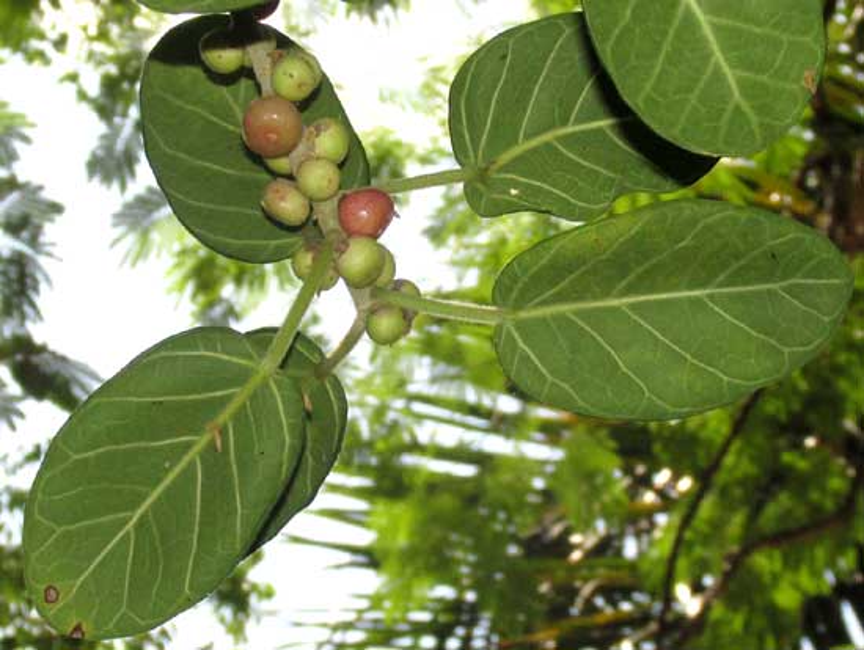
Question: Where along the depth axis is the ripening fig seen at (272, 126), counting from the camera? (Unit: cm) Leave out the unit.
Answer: 46.7

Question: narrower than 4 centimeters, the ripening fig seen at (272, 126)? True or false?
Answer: true

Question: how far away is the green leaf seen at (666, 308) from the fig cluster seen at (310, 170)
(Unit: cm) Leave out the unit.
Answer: 9.7

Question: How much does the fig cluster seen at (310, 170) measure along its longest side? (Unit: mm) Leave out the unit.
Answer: 88

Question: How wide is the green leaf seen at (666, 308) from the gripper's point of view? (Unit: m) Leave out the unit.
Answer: 0.053

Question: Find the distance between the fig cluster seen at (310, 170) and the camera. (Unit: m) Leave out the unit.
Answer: 0.475

